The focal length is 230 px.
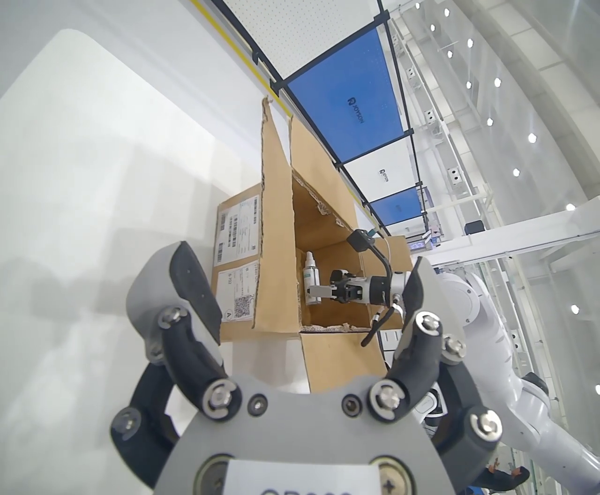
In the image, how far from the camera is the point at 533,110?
13.774 feet

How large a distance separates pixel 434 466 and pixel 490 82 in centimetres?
761.8

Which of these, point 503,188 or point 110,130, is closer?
point 110,130

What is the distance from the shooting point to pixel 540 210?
182.56 inches

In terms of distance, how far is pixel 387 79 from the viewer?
85.13 inches

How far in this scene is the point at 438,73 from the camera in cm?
577.5

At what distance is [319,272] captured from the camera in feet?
1.96

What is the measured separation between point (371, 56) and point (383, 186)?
6.820 ft

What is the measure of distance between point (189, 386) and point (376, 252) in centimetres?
38.1

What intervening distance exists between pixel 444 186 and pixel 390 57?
437.7cm

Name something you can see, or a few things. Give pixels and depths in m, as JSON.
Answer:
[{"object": "floor", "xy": [93, 206], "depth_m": 0.243}]

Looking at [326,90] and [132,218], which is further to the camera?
[326,90]

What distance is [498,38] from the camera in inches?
165.14

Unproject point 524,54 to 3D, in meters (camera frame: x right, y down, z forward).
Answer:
(4.329, -3.824, 3.799)

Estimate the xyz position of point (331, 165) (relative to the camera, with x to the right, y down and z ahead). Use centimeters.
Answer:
(5.8, -18.1, 48.9)

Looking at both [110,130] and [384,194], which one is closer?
[110,130]

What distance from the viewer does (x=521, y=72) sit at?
410.9cm

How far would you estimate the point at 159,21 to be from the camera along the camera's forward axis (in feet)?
3.65
